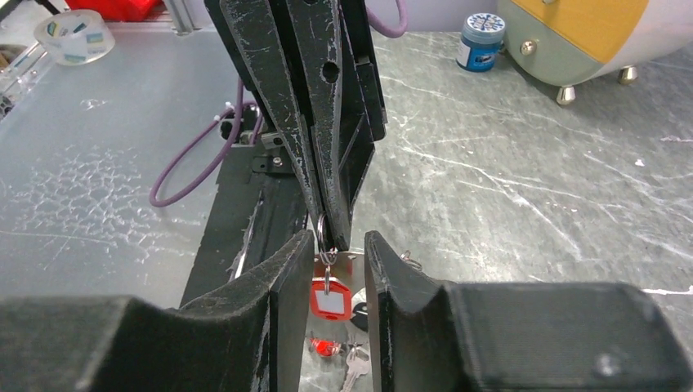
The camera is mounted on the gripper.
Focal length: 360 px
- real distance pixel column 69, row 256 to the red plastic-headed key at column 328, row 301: 39 centimetres
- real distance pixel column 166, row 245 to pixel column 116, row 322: 43 centimetres
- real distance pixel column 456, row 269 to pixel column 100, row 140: 53 centimetres
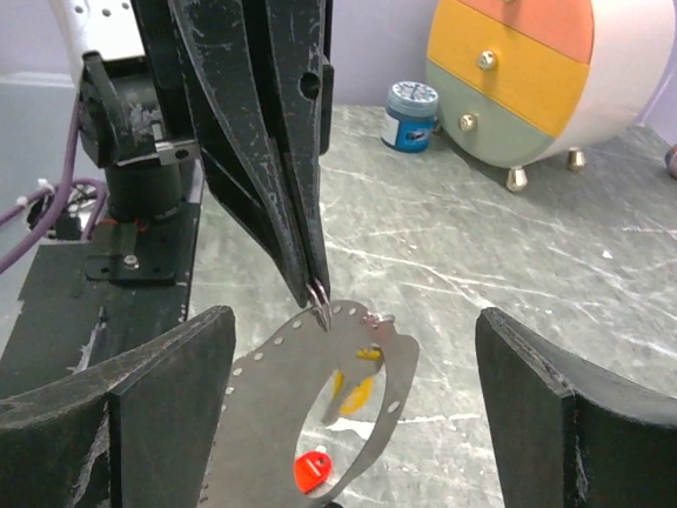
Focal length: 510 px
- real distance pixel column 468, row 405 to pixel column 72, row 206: 40 centimetres
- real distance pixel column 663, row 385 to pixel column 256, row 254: 38 centimetres
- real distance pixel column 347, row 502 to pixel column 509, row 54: 47 centimetres
